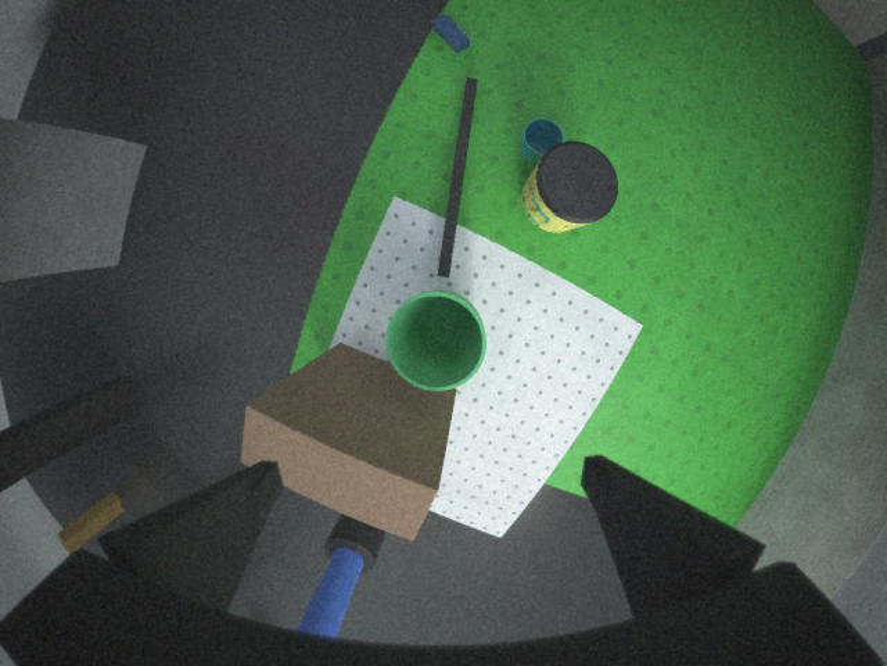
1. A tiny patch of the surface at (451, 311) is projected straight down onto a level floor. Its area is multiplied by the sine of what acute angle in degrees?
90°
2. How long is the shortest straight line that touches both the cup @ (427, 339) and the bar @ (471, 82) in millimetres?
16 millimeters
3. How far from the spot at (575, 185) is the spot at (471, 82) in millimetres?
190 millimeters
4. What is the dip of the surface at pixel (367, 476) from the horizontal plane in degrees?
0°
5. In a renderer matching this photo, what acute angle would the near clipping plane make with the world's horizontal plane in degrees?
13°
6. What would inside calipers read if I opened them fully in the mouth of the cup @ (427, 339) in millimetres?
78 millimeters
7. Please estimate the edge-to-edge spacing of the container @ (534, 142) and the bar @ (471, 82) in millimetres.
58 millimeters
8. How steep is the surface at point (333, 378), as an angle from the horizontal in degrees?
90°
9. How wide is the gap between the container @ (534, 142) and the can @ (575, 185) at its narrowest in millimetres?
5 millimeters
